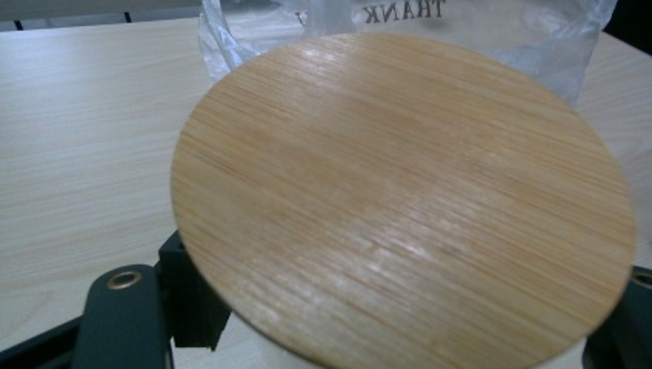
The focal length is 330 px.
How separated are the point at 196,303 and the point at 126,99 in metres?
0.31

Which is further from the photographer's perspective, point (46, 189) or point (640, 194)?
point (640, 194)

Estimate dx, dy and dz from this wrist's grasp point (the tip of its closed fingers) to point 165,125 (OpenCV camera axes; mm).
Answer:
(-155, -61, 186)

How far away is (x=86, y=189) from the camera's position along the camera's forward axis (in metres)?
0.25

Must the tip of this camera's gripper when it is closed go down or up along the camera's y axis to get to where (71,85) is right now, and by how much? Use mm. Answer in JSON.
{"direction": "up", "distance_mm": 106}

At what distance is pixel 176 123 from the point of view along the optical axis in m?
0.30

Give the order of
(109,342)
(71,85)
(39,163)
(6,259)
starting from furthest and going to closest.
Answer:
(71,85) > (39,163) > (6,259) > (109,342)

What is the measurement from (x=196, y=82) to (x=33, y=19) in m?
1.44

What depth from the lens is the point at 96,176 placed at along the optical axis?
0.840 ft

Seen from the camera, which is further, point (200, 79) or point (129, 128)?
point (200, 79)

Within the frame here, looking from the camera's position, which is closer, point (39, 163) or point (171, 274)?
point (171, 274)

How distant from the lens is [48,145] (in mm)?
273

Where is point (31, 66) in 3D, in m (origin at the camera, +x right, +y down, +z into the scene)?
(-0.304, -0.122, 0.342)

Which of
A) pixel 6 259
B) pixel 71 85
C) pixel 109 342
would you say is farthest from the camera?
pixel 71 85

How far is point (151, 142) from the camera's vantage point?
11.18 inches

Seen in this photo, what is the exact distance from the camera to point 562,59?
10.11 inches

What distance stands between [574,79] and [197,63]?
368 mm

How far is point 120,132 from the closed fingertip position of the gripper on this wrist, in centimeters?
26.3

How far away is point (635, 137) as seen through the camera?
0.35 meters

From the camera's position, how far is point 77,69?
13.57 inches

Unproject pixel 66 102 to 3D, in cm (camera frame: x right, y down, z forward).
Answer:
(-24.3, -7.7, 31.0)

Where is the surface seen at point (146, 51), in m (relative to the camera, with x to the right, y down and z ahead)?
(-0.204, -0.152, 0.377)

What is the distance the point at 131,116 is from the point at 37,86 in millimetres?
108

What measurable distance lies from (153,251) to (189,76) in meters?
0.21

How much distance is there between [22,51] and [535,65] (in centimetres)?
49.9

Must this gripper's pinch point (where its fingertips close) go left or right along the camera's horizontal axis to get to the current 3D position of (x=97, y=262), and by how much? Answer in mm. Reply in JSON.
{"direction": "left", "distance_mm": 156}

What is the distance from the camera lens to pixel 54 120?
0.960 feet
